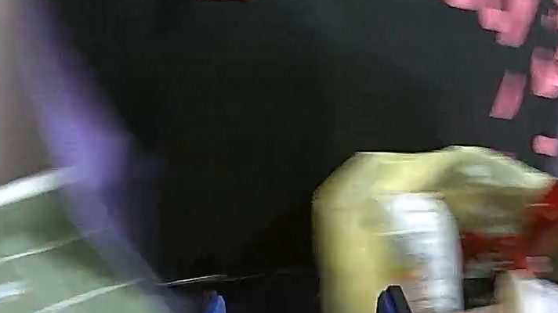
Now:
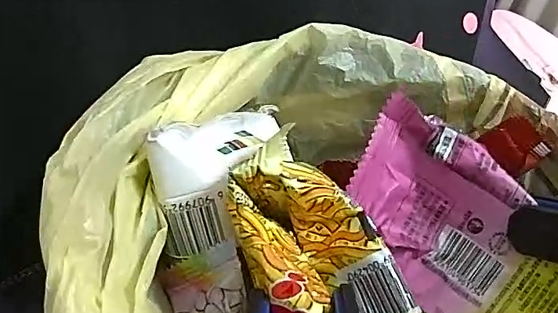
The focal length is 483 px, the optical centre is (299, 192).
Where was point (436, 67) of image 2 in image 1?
[523, 178]
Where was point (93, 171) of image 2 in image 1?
[357, 207]
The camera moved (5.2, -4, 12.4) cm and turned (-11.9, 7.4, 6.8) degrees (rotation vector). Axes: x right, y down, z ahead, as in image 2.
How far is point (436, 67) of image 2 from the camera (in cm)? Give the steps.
Same point in image 1: (523, 178)
Lens distortion: too large to triangulate
Depth ≈ 19.7 cm
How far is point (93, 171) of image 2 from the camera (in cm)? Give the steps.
Same point in image 1: (357, 207)
Lens distortion: too large to triangulate
Depth ≈ 12.3 cm
